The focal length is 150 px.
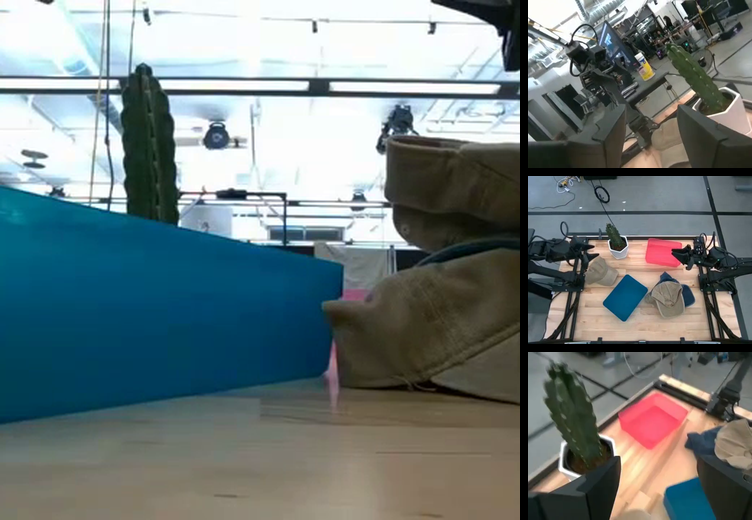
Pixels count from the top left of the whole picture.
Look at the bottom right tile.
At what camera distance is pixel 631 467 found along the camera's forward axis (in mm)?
522

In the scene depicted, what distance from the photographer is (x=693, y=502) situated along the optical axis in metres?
0.460

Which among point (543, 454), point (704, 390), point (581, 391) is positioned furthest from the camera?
point (704, 390)

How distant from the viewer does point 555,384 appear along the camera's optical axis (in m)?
0.185

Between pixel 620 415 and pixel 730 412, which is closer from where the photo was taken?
pixel 620 415

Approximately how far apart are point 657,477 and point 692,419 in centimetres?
36.5

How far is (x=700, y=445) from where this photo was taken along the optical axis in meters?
0.541

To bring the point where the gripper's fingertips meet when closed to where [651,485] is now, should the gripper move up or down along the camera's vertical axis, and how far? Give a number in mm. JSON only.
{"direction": "down", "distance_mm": 141}

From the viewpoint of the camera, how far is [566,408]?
0.674ft

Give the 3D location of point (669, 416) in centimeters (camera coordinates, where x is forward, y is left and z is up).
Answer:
(71.8, -14.2, 9.2)

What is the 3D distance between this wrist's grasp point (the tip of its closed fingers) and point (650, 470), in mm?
426

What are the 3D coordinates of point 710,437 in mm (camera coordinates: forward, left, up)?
(570, -271, -5)

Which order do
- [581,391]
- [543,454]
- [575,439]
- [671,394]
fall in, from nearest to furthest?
[581,391] → [575,439] → [671,394] → [543,454]

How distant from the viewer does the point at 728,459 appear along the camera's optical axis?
1.458 ft

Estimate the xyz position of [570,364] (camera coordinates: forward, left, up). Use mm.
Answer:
(2732, 1238, 1281)

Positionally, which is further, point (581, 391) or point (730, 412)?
point (730, 412)

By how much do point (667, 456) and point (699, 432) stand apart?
0.216m

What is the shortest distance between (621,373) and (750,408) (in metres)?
2.312

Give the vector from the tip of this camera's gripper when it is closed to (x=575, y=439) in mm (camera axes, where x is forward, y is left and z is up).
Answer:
(157, 127, 15)

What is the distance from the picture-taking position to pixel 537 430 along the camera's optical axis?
66.83 inches

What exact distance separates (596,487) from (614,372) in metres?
2.927

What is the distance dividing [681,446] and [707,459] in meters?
0.526

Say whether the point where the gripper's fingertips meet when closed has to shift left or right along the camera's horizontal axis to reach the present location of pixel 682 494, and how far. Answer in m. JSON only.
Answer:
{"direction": "right", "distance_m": 0.120}

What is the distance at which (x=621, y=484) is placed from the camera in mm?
481

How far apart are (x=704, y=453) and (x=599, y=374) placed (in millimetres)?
2540

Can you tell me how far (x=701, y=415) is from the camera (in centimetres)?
75.3

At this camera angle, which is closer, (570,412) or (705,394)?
(570,412)
